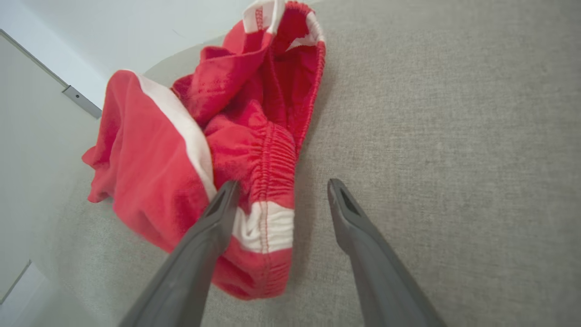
Operator: Give me the range from the camera to the spot at pixel (381, 190). Give it in cm. Tell me briefly.
Robot: The spot at pixel (381, 190) sits 11.5 centimetres from the camera.
Operator: Less than 7 centimetres between the lens and the spot at pixel (434, 177)? (Y/N)
Robot: N.
Operator: How far would I have to move to get from the spot at pixel (123, 143) to the spot at pixel (445, 120) in a straight line in cm? Use a full sentence.
Robot: The straight-line distance between the spot at pixel (123, 143) and the spot at pixel (445, 120) is 19.7 centimetres.
